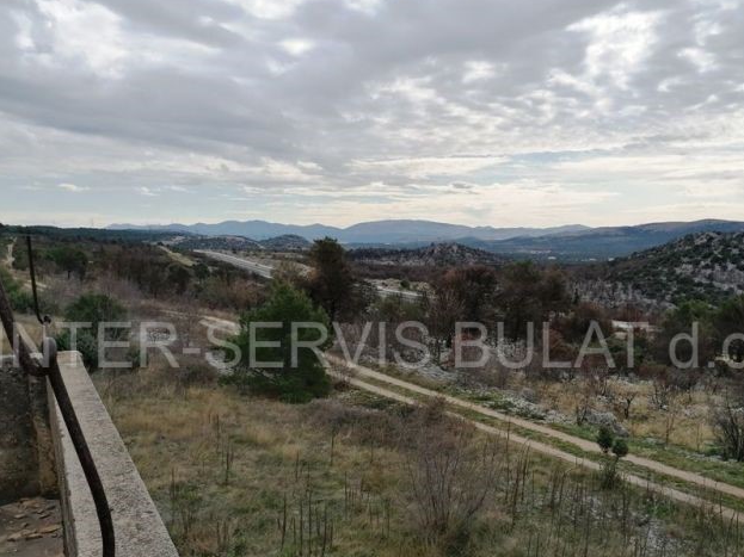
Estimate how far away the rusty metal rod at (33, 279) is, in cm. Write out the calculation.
Opposite edges: (25, 235), (45, 325)
True size: about 37.6 cm
Size in the image = sqrt((45 - 25)^2 + (325 - 235)^2) = 92 px
Focal length: about 620 px
Distance = focal length * true size / size in the image = 620 * 37.6 / 92 = 253.4 cm
